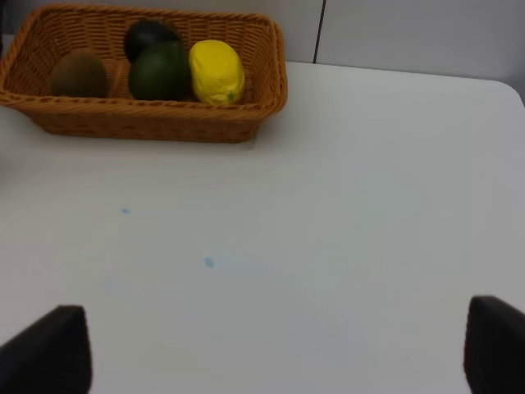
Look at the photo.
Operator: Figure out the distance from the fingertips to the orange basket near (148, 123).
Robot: That's about 43.5 centimetres.
